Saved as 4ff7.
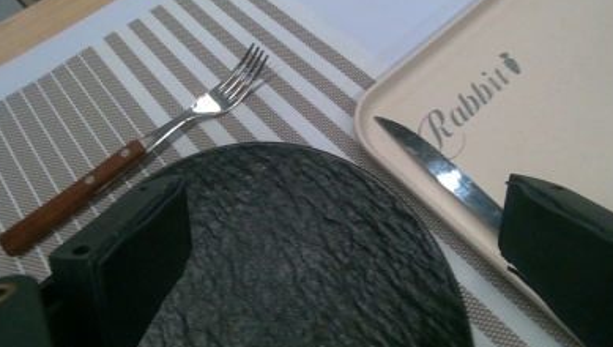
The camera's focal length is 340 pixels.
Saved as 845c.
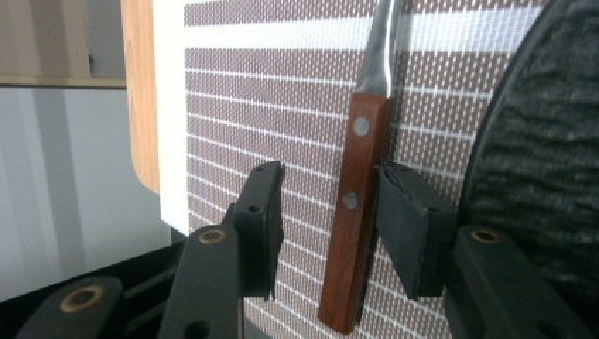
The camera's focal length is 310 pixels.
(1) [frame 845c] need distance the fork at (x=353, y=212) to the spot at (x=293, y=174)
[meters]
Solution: 0.049 meters
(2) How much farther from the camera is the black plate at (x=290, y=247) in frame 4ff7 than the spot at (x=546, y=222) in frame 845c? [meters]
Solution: 0.117 meters
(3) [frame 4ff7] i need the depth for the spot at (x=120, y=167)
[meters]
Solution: 0.219 meters
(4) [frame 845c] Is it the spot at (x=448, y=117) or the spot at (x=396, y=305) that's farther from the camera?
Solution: the spot at (x=396, y=305)
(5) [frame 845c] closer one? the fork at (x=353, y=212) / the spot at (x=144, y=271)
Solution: the fork at (x=353, y=212)
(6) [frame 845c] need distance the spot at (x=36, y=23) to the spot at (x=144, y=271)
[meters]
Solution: 0.842 meters
